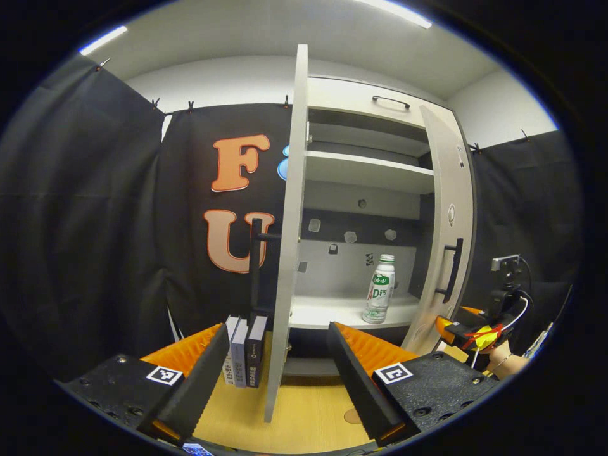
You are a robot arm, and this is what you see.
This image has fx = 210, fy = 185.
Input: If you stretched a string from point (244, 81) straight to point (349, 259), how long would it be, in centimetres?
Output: 132.9
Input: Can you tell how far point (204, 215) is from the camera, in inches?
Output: 33.5
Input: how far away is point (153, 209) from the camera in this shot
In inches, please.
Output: 30.0
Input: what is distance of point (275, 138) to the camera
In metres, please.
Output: 0.894
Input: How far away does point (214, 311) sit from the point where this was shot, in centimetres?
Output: 86.1
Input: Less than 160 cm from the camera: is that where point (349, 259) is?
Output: Yes
